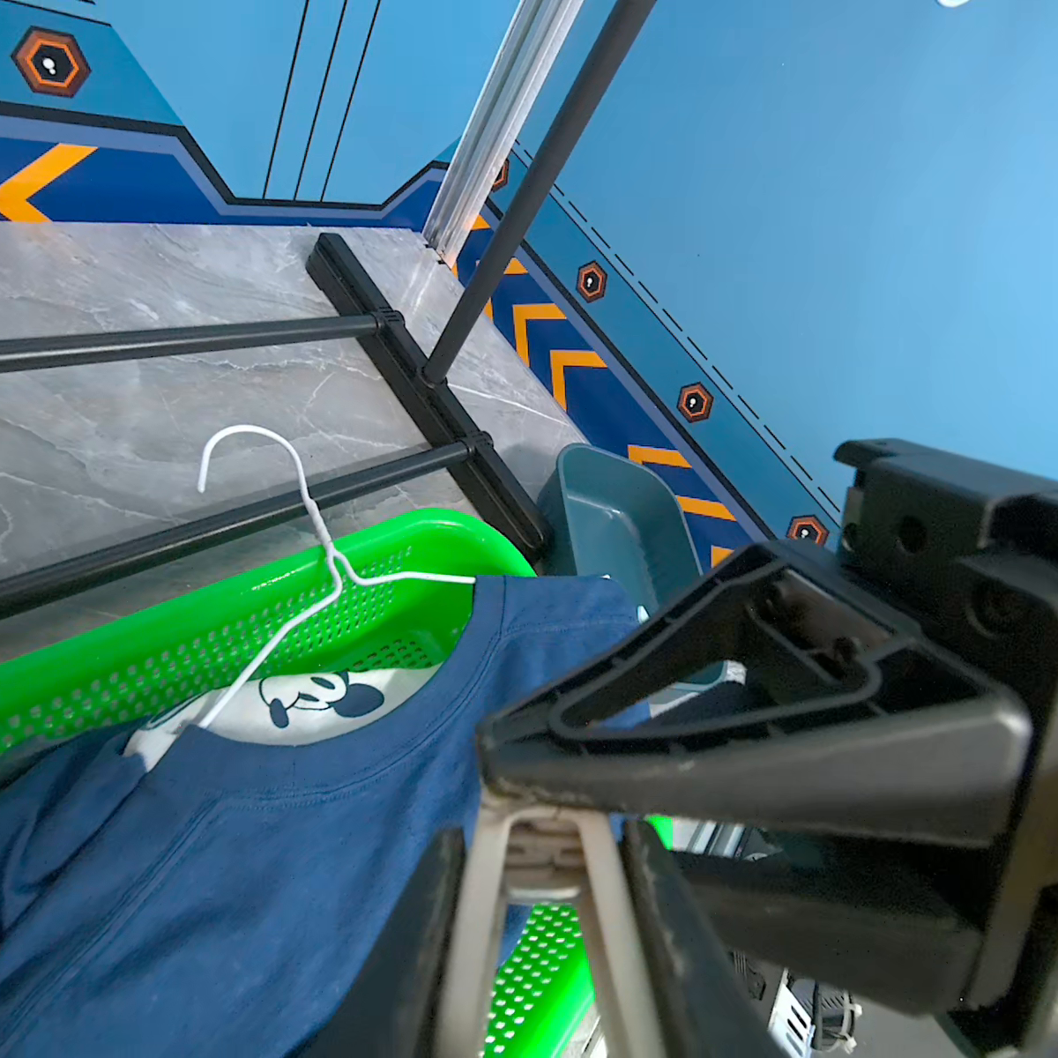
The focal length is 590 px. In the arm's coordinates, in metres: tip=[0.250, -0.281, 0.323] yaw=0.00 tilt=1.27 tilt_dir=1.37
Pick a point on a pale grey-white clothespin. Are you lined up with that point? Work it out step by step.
Pale grey-white clothespin: at (535, 880)
Spot straight below the gripper: (548, 854)
Error right in the picture ≈ -0.001 m
Error up in the picture ≈ -0.003 m
Picture right, in the arm's axes = (cos(yaw), sin(yaw)) = (cos(0.00), sin(0.00)) = (1.000, 0.000)
Picture up, in the arm's axes = (-sin(yaw), cos(yaw)) = (0.000, 1.000)
Move = error right * picture right + error up * picture up = -0.001 * (1.000, 0.000) + (-0.003) * (0.000, 1.000) = (-0.001, -0.003) m
New position = tip + move = (0.250, -0.281) + (-0.001, -0.003) = (0.249, -0.284) m
Length of the move = sqrt((-0.001)^2 + (-0.003)^2) = 0.003 m
Lined up (within 0.02 m)? 0.003 < 0.02, so yes
